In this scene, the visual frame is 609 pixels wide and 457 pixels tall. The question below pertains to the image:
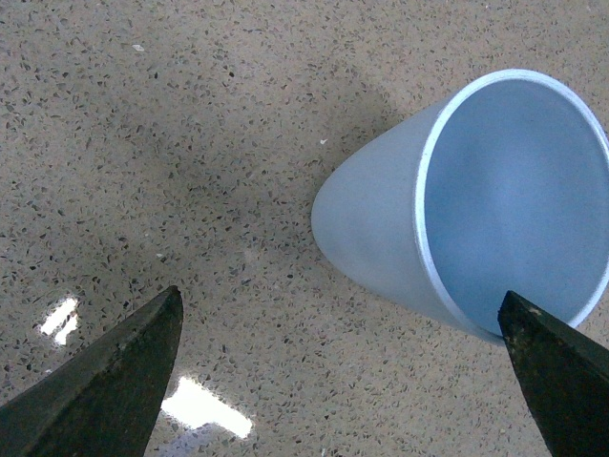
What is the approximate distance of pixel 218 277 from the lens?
0.570 feet

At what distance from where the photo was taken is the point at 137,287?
16.1cm

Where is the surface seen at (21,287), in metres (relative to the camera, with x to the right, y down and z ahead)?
(-0.110, 0.023, 0.146)

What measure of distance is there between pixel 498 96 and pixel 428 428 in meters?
0.178

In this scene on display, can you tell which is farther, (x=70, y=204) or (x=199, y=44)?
(x=199, y=44)

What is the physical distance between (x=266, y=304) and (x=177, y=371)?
0.160ft

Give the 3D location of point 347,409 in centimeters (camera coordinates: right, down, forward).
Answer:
(2.2, 9.3, 19.3)

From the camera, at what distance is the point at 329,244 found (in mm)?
166

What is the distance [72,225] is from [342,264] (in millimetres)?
112

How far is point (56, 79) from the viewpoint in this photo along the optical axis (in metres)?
0.156

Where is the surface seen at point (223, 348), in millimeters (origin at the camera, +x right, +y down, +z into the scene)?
(-37, 55, 172)

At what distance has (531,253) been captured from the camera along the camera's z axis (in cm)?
13.5

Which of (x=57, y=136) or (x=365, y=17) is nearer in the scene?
(x=57, y=136)

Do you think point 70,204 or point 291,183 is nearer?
point 70,204

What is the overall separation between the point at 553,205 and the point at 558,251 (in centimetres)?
1.7

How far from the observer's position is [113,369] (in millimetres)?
71

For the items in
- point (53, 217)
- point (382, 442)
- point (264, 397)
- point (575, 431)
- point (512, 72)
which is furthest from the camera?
point (382, 442)

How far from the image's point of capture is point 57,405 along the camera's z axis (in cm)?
6.1

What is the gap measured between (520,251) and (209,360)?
135mm

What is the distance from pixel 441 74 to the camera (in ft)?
0.767

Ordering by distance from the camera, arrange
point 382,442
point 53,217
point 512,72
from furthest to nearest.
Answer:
point 382,442
point 53,217
point 512,72

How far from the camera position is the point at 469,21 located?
0.812ft

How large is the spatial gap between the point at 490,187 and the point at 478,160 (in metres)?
0.012
